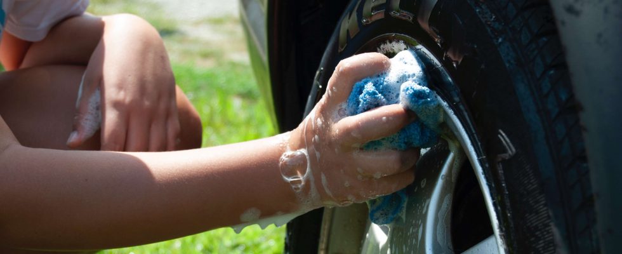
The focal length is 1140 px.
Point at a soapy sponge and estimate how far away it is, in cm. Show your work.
Pixel: (412, 134)
Opposite edges: (390, 222), (404, 51)
Size in the image = √((404 - 390)² + (222 - 51)²) = 172 px
Real size ≈ 11.0 cm
Distance = focal length × real size / size in the image = 1140 × 11.0 / 172 = 72.9 cm
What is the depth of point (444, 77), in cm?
70.2
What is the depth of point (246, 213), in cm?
79.0
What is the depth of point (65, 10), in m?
1.068
